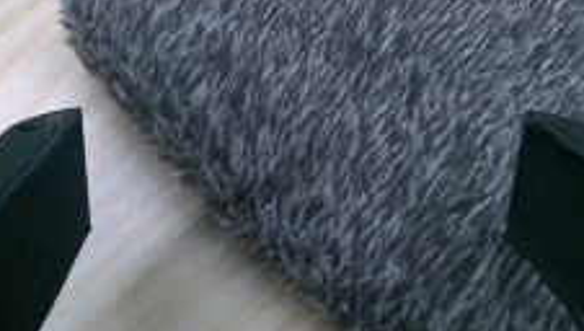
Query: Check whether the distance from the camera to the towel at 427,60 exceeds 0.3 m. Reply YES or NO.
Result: NO
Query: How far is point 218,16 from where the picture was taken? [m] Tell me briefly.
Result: Roughly 0.129 m.
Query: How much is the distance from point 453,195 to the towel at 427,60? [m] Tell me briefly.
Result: Somewhere around 0.033 m.
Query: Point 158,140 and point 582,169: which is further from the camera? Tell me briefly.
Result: It's point 158,140.
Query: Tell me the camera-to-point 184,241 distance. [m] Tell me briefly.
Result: It's 0.123 m away.
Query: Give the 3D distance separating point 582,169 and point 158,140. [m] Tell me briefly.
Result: Approximately 0.082 m.
